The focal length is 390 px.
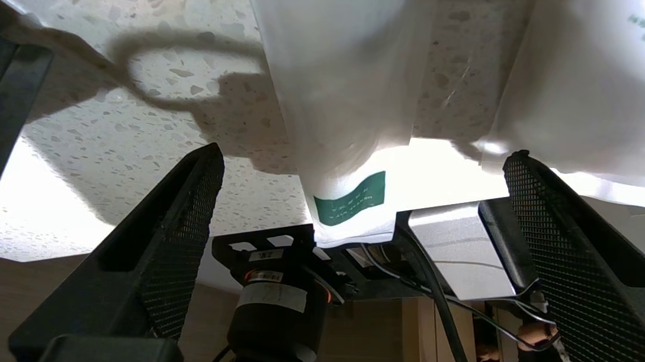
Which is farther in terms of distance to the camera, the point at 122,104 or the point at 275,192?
the point at 275,192

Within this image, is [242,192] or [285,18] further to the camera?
[242,192]

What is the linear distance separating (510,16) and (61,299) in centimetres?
10.4

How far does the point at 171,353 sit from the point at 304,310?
29.5 cm

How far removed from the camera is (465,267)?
30.7cm

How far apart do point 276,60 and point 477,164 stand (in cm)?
8.2

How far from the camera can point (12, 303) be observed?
1080 millimetres

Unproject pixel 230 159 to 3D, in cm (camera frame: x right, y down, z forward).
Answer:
(-3.4, -0.8, 14.4)

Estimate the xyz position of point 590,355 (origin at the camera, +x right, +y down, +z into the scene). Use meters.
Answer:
(0.058, 0.038, 0.081)

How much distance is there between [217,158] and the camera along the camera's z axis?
0.117 m

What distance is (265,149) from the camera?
5.33 inches

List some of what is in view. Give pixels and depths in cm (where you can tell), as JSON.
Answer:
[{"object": "counter", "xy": [150, 141], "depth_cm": 13.6}, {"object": "packet", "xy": [338, 94]}]

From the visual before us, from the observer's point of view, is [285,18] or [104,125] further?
[104,125]

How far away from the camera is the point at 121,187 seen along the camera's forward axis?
0.576ft

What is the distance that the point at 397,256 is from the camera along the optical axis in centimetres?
33.6

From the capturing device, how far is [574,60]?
81 mm

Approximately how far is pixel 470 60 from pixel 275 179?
9.0 centimetres

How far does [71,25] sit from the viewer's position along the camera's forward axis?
0.091 meters
